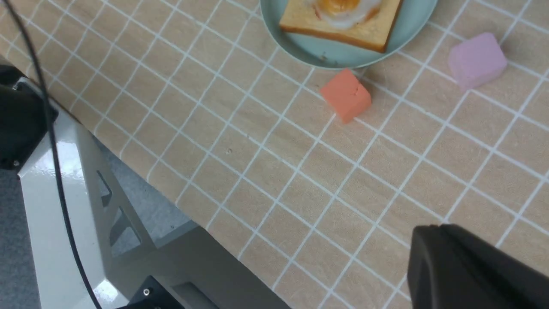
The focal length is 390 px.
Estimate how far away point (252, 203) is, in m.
0.430
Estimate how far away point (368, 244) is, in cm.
39.1
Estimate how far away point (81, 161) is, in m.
0.520
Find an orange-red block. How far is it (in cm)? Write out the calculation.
Location: (345, 95)
Endpoints: (332, 78), (361, 113)
Apparent size = sqrt((361 - 332)^2 + (113 - 78)^2) = 45 px
True size ≈ 4.7 cm
Depth = focal length * true size / apparent size = 390 * 4.7 / 45 = 40.7 cm
